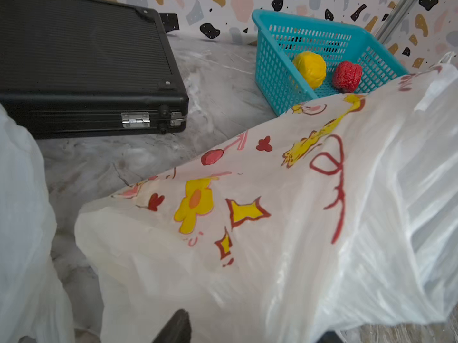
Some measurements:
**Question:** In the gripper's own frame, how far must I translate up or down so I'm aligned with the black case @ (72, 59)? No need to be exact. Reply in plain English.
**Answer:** The up/down move of the end effector in its own frame that lines it up with the black case @ (72, 59) is 108 millimeters up.

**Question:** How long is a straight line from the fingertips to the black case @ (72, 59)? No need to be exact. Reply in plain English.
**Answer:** The distance from the fingertips to the black case @ (72, 59) is 324 millimeters.

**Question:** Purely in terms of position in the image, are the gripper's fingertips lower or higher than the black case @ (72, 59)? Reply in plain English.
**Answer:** The gripper's fingertips are lower in the image.

